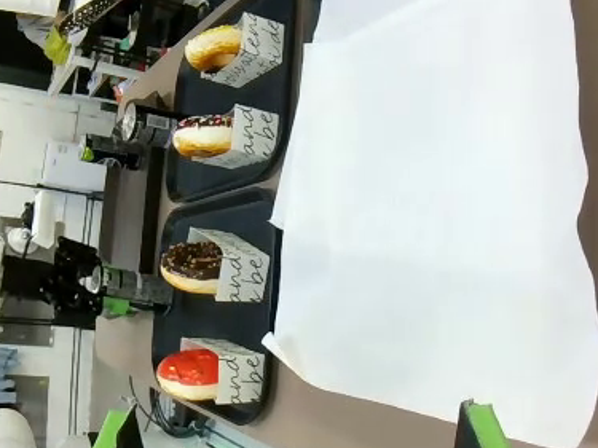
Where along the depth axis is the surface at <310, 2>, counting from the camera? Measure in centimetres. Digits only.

62.0

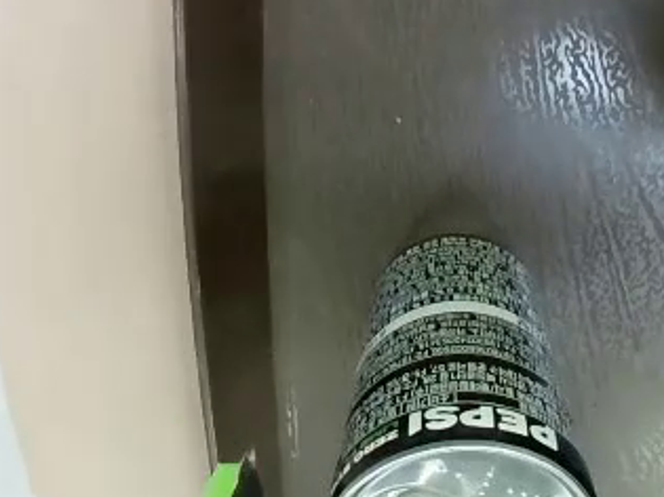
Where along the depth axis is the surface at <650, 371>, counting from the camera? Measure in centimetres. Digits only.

24.2

